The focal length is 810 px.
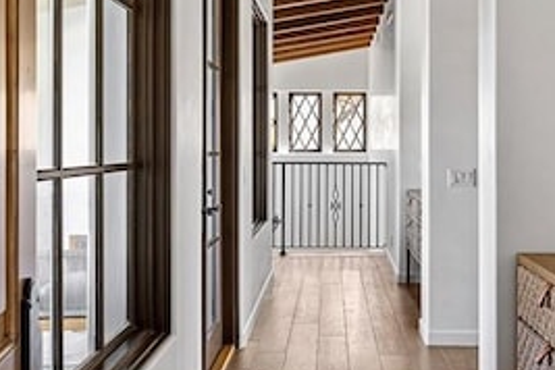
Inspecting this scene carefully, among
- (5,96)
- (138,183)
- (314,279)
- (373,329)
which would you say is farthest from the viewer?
(314,279)

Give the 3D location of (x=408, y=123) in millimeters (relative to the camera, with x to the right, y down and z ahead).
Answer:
(1147, -537, 7005)

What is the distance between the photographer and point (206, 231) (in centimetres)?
409

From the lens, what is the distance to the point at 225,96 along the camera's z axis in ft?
15.5

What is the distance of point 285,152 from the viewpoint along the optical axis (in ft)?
33.8

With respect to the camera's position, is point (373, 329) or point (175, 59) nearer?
point (175, 59)

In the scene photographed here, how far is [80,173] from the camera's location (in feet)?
6.50

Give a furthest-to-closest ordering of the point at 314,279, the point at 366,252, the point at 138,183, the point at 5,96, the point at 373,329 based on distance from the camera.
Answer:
the point at 366,252, the point at 314,279, the point at 373,329, the point at 138,183, the point at 5,96

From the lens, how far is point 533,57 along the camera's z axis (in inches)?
111

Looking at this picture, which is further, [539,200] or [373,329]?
[373,329]

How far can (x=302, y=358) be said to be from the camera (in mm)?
4590

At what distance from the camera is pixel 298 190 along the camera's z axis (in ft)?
32.7

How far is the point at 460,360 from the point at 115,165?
9.20ft

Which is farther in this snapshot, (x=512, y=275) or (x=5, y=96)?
(x=512, y=275)

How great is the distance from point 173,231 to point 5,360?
173 centimetres

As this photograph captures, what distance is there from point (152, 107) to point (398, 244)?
17.0 ft

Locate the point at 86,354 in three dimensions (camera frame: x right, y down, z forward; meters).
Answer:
(-0.48, 0.43, 2.14)

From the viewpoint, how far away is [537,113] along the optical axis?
9.23 ft

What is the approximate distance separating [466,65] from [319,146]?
5627mm

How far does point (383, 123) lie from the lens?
9.61 m

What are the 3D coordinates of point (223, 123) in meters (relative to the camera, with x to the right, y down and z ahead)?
(-0.31, -0.36, 4.72)

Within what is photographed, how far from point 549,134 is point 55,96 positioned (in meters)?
1.75

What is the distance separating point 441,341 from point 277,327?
45.0 inches
